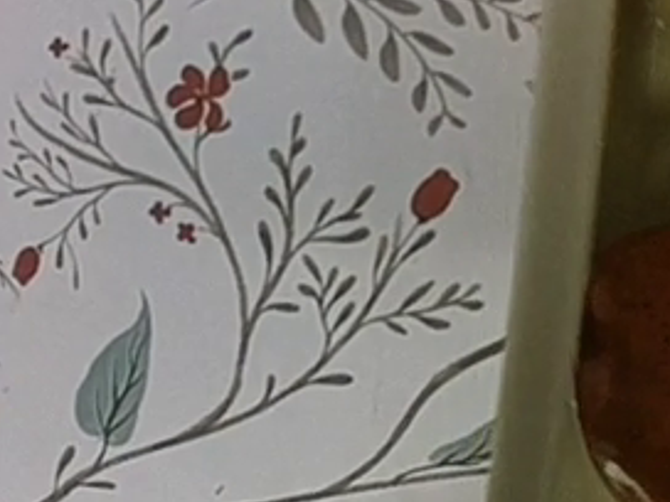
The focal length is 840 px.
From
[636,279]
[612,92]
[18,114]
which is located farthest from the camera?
[18,114]

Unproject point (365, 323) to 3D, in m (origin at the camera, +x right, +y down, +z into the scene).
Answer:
(0.006, 0.013, 0.154)

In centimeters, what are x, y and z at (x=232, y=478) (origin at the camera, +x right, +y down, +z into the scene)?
(-2.1, 4.5, 16.3)

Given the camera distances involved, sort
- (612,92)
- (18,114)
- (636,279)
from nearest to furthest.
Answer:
(636,279) → (612,92) → (18,114)

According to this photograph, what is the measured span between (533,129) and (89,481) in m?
0.115

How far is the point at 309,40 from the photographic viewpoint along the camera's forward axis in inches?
5.89

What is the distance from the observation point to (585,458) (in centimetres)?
14.7

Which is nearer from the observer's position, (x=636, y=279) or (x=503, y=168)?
(x=636, y=279)

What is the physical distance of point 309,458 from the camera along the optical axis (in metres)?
0.159

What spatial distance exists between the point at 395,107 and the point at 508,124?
0.067 feet

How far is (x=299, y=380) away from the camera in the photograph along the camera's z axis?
158mm

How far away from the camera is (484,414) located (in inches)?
5.96

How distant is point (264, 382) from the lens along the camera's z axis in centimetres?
15.9

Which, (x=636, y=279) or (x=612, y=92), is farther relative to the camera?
(x=612, y=92)

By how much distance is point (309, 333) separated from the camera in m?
0.156

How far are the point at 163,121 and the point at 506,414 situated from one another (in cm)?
8.4

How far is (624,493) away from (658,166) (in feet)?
0.186

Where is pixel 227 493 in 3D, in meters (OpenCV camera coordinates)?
(-0.022, 0.049, 0.164)

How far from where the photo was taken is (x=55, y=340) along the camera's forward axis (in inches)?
6.58

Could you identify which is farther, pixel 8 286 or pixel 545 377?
pixel 8 286

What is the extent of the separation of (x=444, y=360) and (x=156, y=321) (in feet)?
0.185

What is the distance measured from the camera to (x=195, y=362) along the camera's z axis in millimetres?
161
